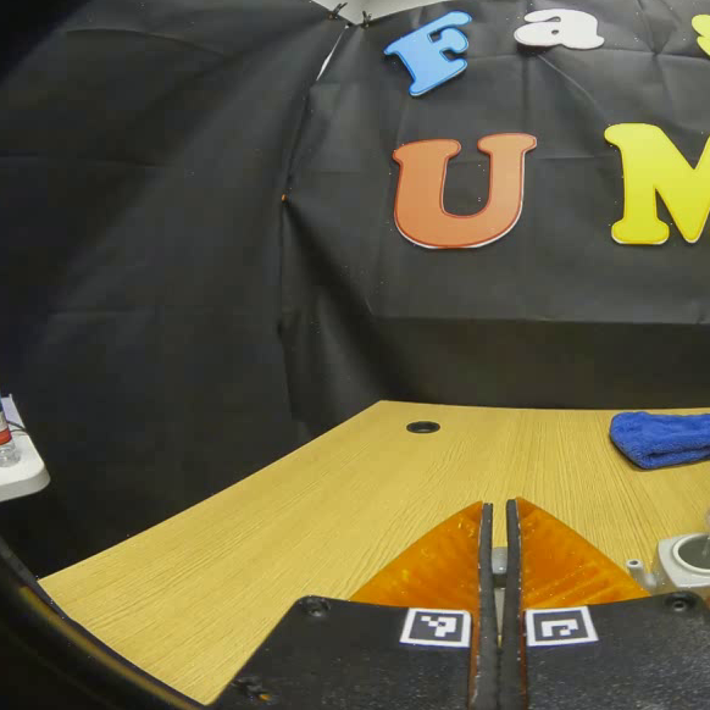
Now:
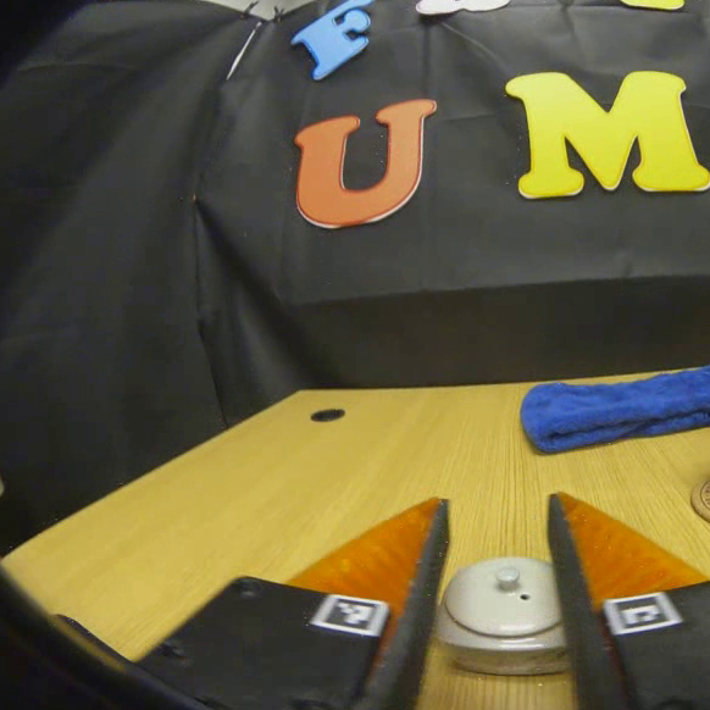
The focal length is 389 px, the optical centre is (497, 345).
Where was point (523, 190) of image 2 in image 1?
[616, 236]
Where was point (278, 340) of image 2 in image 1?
[360, 351]
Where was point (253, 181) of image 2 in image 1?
[347, 190]
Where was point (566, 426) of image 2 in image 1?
[663, 447]
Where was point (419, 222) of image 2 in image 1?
[516, 253]
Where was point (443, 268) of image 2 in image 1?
[538, 300]
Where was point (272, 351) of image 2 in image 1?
[352, 361]
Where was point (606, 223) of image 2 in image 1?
[685, 273]
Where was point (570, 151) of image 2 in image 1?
[659, 203]
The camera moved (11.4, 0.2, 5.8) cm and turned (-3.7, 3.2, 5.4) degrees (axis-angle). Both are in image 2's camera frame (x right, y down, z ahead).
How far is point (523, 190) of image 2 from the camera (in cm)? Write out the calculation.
Same point in image 1: (616, 236)
Lens distortion: too large to triangulate
Estimated depth ≈ 60.8 cm
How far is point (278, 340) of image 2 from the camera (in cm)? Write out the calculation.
Same point in image 1: (360, 351)
Lens distortion: too large to triangulate
Estimated depth ≈ 69.2 cm
